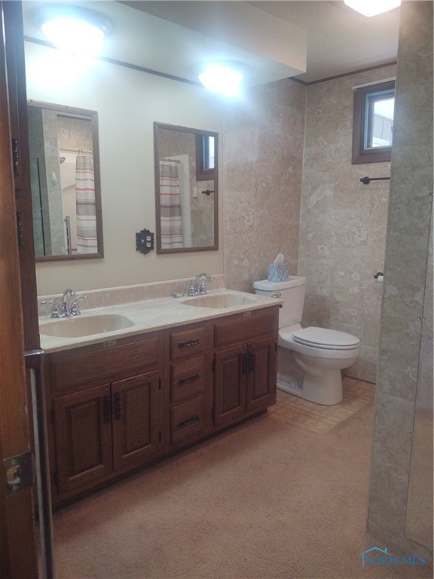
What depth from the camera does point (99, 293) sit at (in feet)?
8.05

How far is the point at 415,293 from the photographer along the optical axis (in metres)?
1.55

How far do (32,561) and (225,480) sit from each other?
1.54m

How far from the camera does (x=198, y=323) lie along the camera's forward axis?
91.4 inches

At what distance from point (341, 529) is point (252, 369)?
1.04m

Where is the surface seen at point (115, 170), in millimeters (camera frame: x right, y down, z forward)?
(-590, -695, 2453)

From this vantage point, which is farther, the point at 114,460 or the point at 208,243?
the point at 208,243

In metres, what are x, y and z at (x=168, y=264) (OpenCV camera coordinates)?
(-0.32, -0.17, 2.79)

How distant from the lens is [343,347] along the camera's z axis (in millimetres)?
2912

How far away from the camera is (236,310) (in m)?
2.50

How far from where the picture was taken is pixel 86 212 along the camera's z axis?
2.35 metres

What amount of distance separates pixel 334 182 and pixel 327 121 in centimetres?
49

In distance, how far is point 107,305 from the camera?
8.20 ft

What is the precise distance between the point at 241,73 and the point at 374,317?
6.75 feet

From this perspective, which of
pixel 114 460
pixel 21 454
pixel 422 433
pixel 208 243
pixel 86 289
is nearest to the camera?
pixel 21 454

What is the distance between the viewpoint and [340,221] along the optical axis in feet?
11.5

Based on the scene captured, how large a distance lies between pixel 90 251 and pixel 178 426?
1099mm

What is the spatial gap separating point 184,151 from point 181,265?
76cm

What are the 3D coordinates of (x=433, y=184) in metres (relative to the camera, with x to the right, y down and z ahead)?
(0.76, -0.37, 1.47)

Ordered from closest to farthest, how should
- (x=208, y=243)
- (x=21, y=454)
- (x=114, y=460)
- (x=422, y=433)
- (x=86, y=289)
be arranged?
1. (x=21, y=454)
2. (x=422, y=433)
3. (x=114, y=460)
4. (x=86, y=289)
5. (x=208, y=243)

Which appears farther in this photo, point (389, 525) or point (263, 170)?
point (263, 170)

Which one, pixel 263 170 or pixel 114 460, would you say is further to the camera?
pixel 263 170

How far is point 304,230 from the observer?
3.72 metres
